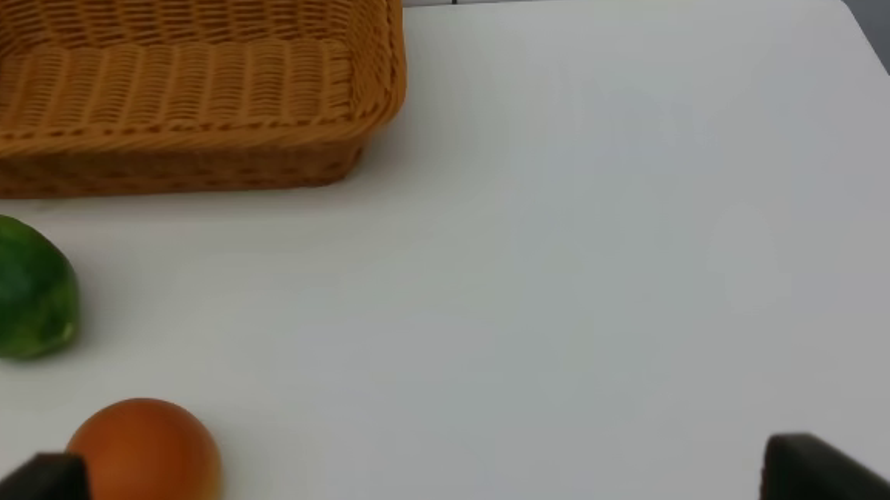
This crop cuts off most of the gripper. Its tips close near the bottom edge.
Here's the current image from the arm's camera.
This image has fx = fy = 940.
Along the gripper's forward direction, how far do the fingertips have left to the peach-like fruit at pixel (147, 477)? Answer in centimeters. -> 22 centimeters
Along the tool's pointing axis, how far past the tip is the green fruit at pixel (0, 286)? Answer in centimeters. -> 31 centimeters
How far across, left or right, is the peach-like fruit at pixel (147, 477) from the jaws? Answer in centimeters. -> left 10 centimeters
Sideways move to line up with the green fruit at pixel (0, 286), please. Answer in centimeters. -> left 18 centimeters
